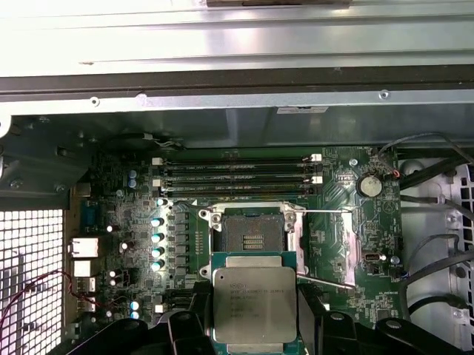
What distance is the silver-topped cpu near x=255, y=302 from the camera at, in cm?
14.7

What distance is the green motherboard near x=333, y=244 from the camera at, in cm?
27.9

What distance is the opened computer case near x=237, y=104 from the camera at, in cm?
13.8

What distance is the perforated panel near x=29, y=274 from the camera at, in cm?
20.8

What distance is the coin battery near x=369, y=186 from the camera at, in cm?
27.7

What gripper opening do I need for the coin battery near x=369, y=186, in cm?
2.3

